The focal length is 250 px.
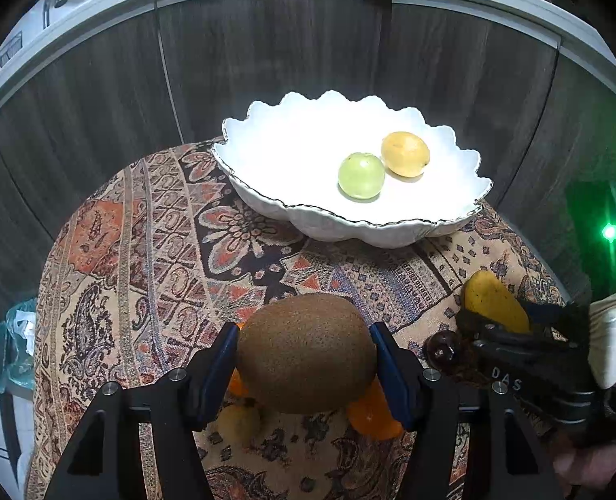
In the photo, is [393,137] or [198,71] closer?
[393,137]

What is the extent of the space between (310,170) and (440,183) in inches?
6.01

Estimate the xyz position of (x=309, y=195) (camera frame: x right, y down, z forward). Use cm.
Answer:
(0.1, -5.6, 24.9)

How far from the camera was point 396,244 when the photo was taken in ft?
0.572

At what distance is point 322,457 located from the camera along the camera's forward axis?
0.365 feet

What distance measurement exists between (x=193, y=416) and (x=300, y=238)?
18.1 centimetres

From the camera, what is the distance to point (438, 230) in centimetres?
17.1

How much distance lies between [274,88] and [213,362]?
1.612 feet

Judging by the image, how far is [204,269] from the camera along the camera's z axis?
0.199m

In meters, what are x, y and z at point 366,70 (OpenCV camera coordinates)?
(0.136, -0.415, 0.454)

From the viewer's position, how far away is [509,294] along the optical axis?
0.486 ft

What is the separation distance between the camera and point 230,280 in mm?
193

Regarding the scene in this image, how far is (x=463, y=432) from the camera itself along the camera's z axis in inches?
4.44

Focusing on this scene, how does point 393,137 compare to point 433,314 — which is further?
point 393,137

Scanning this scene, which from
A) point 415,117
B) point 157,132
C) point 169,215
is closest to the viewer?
point 169,215

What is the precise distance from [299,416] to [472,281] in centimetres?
16.4

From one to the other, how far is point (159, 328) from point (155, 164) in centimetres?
26.9

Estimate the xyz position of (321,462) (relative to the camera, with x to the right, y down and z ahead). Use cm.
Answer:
(0.9, 12.7, 10.9)

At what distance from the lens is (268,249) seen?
0.705 feet

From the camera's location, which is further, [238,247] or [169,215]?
[169,215]

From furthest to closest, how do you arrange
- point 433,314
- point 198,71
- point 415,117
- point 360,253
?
point 198,71
point 415,117
point 360,253
point 433,314

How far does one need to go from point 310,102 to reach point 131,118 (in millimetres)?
319

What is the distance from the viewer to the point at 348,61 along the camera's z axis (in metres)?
0.421
